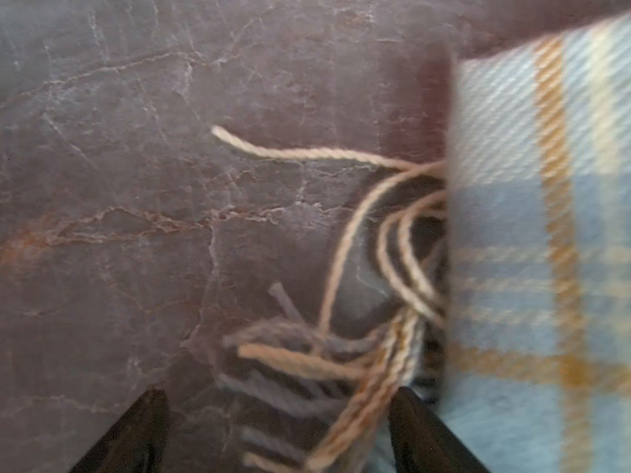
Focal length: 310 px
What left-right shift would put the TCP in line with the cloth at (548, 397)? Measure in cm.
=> That's 7.2 cm right.
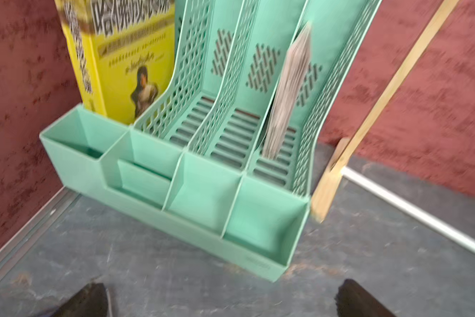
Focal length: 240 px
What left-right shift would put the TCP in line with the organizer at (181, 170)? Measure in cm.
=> That's 5.1 cm left.
